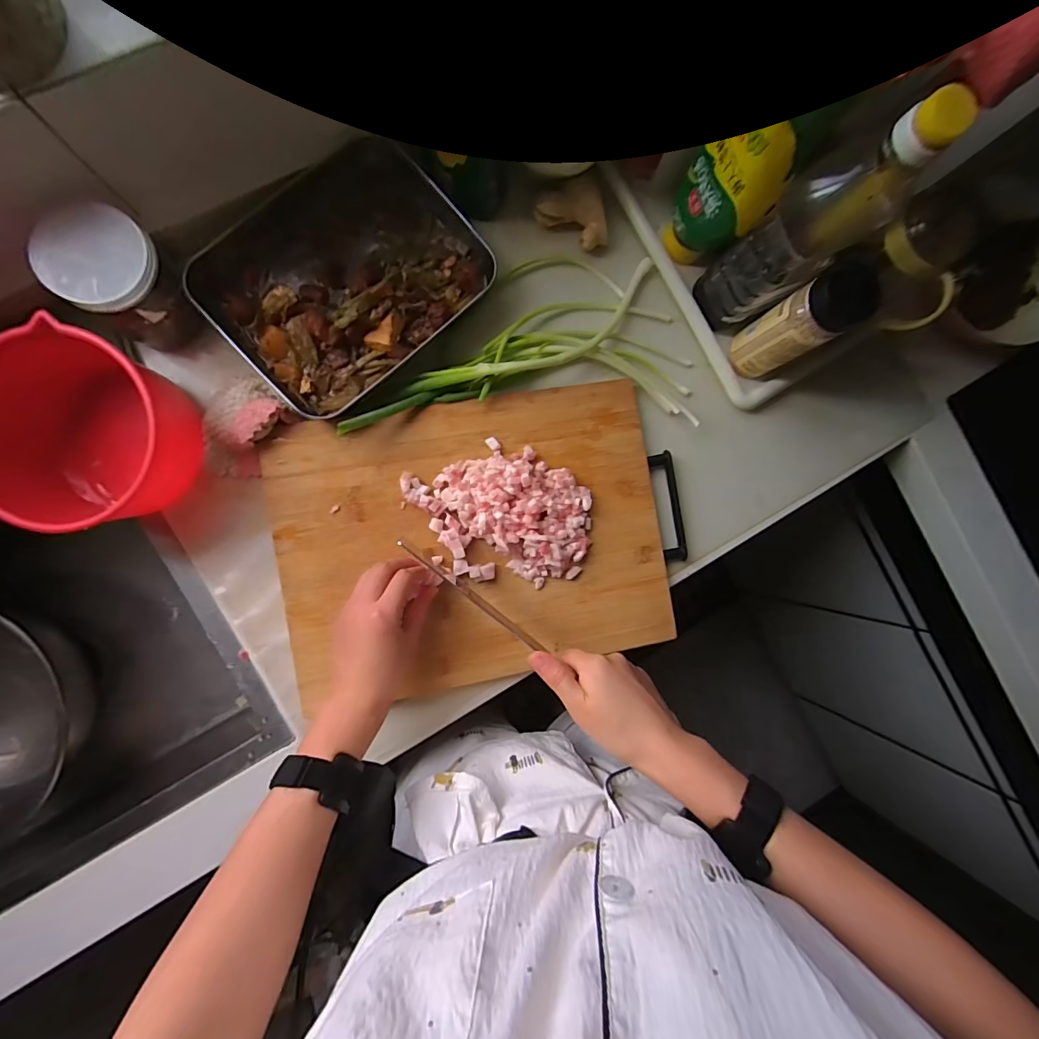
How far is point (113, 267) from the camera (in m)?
0.381
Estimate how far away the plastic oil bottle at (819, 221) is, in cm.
42.5
